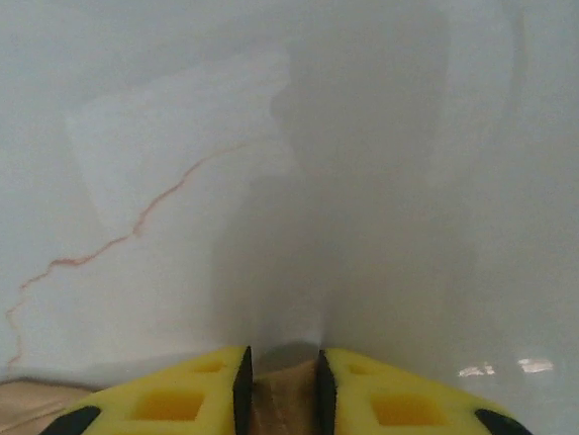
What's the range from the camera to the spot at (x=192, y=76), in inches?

3.0 in

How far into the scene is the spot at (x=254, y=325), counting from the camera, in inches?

3.7 in

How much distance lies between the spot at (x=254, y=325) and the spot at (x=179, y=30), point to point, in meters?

0.065 m

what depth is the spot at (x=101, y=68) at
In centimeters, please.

7.9 cm

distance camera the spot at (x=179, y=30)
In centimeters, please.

7.5 cm

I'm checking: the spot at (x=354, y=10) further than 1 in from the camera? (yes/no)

yes

